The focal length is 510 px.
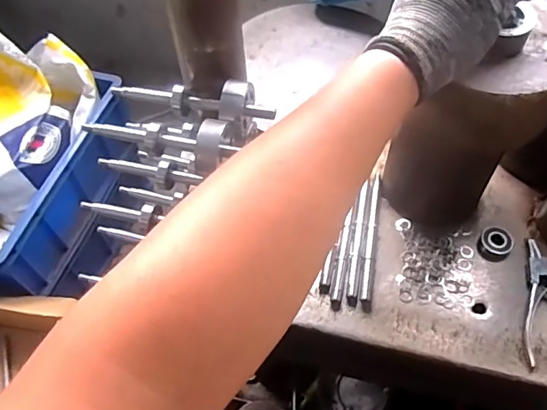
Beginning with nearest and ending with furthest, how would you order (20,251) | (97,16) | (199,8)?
(199,8), (20,251), (97,16)

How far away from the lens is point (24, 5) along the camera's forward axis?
1287 millimetres

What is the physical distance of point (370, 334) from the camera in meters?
0.495

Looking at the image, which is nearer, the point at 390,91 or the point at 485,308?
the point at 390,91

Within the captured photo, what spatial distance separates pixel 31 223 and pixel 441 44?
671 mm

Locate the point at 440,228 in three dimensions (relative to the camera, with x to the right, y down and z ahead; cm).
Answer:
(18.3, 2.6, 54.3)

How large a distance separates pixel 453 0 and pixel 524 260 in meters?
0.317

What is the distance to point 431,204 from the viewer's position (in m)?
0.532

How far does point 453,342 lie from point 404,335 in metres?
0.047

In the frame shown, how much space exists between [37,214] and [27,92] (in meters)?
0.251

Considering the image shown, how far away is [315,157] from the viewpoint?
0.285 meters

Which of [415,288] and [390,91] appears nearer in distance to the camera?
[390,91]

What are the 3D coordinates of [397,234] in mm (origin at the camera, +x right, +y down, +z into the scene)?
(136, 33, 551)

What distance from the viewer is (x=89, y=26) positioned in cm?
129.0

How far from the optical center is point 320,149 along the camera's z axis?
28.8 cm

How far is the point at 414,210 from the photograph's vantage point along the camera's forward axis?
54.8 cm

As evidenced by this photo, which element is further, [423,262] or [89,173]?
[89,173]

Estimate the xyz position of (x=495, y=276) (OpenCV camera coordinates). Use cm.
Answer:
(23.4, 7.5, 52.1)

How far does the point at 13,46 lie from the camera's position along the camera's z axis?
899 mm

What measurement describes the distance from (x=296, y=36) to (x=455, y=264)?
39.1 cm

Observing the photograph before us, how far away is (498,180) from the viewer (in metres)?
0.589

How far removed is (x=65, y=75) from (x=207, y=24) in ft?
1.828

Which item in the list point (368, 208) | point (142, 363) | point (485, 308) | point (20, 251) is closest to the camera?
point (142, 363)
